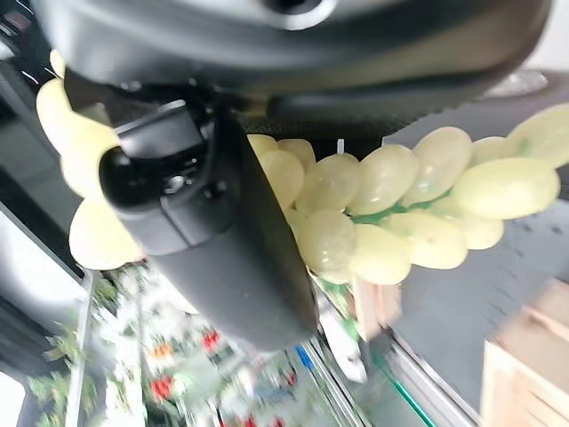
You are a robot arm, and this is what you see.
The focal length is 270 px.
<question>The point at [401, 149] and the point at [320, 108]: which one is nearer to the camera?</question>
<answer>point at [320, 108]</answer>
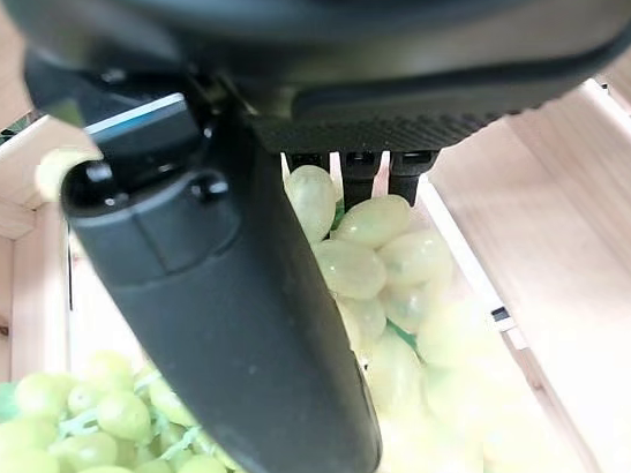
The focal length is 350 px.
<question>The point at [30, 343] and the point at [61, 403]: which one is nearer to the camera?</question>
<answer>point at [61, 403]</answer>
